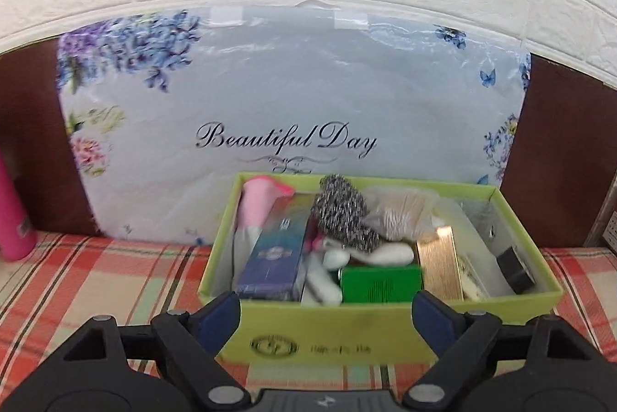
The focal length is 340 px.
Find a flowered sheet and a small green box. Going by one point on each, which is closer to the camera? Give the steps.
Flowered sheet: pixel (173, 101), depth ≈ 28.5 cm
Small green box: pixel (361, 283), depth ≈ 24.8 cm
Comparison: 24.8 < 28.5
Closer: small green box
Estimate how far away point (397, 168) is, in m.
0.336
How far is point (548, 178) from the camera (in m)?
0.352
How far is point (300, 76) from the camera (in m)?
0.282
